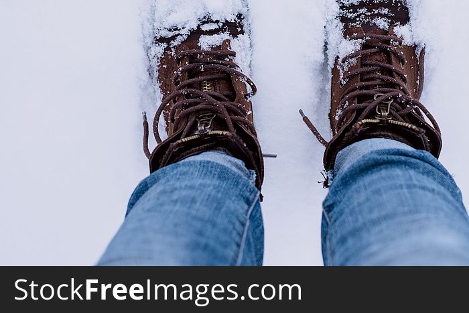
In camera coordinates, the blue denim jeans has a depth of 641 millimeters.
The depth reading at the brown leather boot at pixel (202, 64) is 872 millimeters.
